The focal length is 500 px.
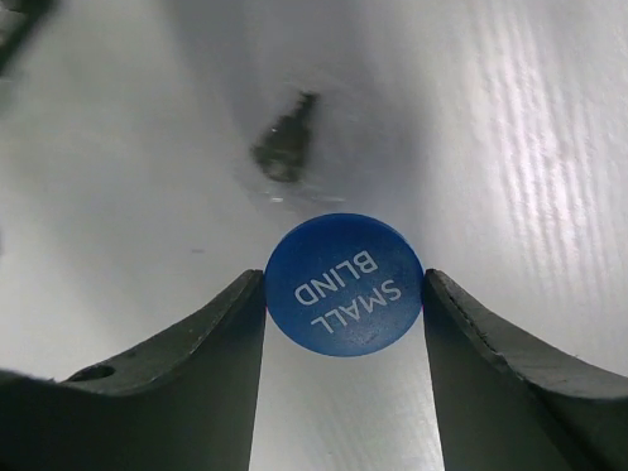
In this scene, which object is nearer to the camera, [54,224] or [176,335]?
[176,335]

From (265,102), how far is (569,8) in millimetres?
98

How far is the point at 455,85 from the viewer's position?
0.15 metres

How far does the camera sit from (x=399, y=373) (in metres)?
0.19

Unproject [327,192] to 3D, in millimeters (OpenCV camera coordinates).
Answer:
(5, -15, 172)

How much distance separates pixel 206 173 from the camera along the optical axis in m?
0.18

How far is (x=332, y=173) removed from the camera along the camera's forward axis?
169mm

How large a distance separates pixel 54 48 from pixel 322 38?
0.09 m

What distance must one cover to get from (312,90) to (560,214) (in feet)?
0.30

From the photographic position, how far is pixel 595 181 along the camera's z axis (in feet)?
0.51

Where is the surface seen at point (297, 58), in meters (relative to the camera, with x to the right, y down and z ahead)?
(-0.005, -0.057, 0.158)

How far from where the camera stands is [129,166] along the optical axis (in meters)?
0.18

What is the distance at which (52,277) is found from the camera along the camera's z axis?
204 millimetres

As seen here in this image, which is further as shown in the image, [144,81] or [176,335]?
[144,81]

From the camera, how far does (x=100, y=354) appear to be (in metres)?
0.21

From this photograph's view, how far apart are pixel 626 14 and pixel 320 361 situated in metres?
0.16

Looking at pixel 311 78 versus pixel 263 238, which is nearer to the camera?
pixel 311 78

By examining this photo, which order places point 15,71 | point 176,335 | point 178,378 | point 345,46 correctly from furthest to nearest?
point 15,71 → point 345,46 → point 176,335 → point 178,378

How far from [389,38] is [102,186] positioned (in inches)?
4.52

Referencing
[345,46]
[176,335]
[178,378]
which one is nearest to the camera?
[178,378]

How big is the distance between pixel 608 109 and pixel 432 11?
0.06m

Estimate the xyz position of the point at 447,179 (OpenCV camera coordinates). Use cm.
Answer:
(4.5, -1.9, 16.3)

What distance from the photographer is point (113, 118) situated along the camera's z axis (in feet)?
0.58
